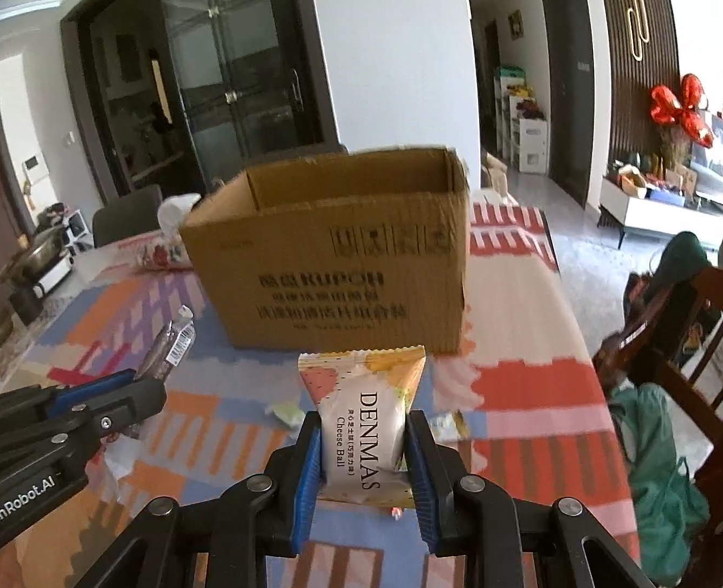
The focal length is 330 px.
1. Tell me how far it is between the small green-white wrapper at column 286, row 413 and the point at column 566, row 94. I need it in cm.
340.0 cm.
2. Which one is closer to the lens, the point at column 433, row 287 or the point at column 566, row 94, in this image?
The point at column 433, row 287.
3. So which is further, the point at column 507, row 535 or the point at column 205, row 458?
The point at column 205, row 458.
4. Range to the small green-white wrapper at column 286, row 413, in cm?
24.9 cm.
